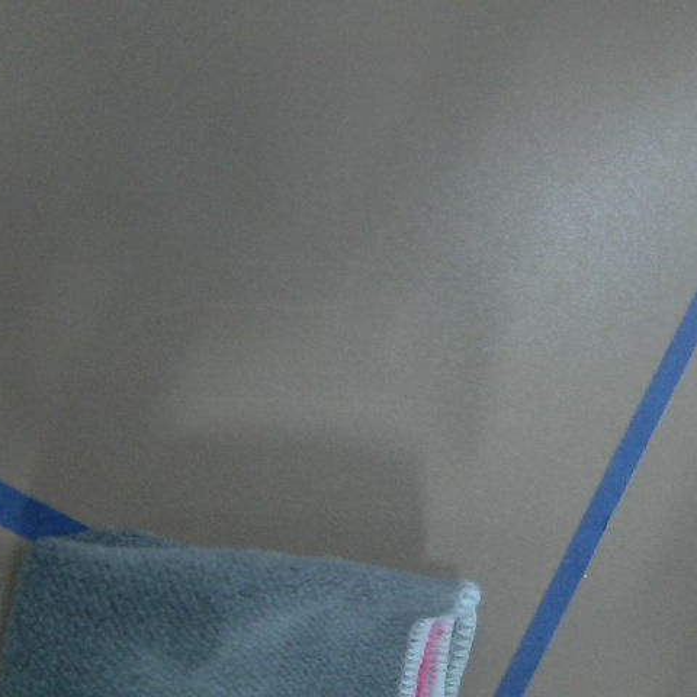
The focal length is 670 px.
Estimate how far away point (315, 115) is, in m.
0.21
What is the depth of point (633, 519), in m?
0.24
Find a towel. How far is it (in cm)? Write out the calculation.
Pixel: (122, 613)
Edges: (12, 613), (475, 613)
Span in the image = 475 - 12 = 463 px
True span ~ 13.6 cm
Distance from the camera = focal length * true span / span in the image = 670 * 13.6 / 463 = 19.7 cm
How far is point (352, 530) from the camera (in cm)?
21.4
